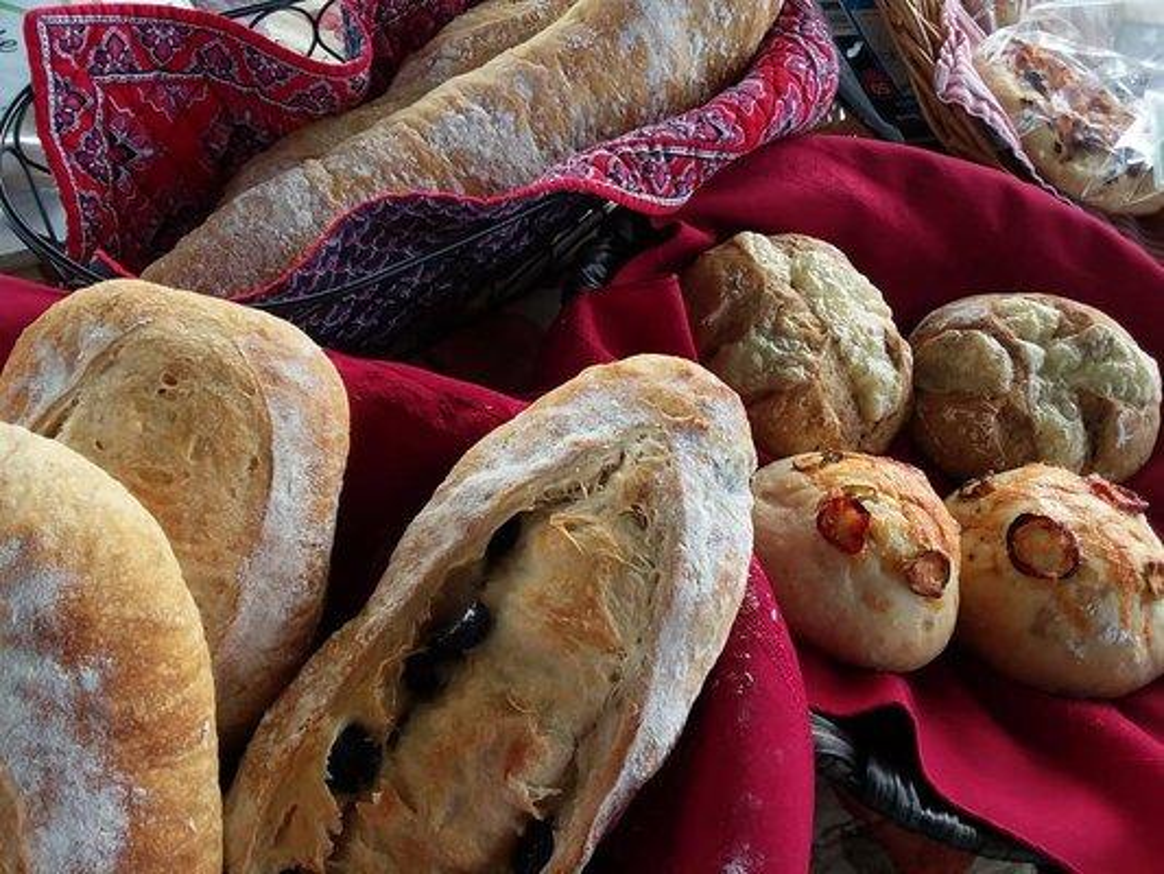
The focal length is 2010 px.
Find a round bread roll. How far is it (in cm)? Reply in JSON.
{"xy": [1031, 387], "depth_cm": 79.4}
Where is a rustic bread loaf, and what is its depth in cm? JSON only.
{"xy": [800, 344], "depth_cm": 76.6}
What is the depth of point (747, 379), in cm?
76.3
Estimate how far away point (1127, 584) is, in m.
0.722
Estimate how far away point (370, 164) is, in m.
0.746
